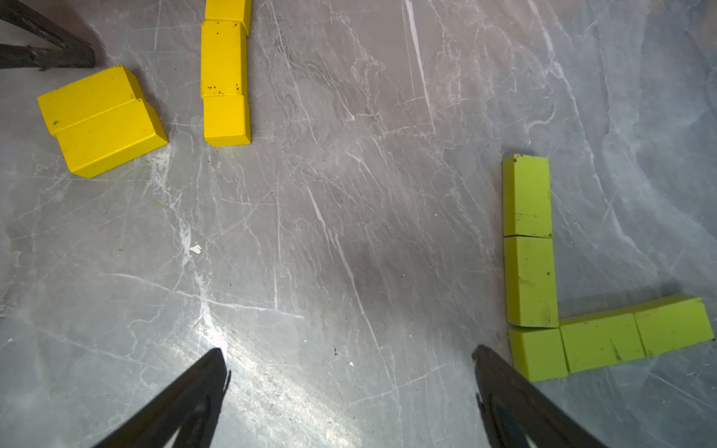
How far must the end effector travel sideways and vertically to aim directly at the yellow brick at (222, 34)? 10.2 cm left and 12.0 cm up
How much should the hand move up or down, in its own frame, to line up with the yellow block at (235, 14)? 13.4 cm up
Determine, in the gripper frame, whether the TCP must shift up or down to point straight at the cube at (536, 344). down
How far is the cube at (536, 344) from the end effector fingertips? 15.7 cm
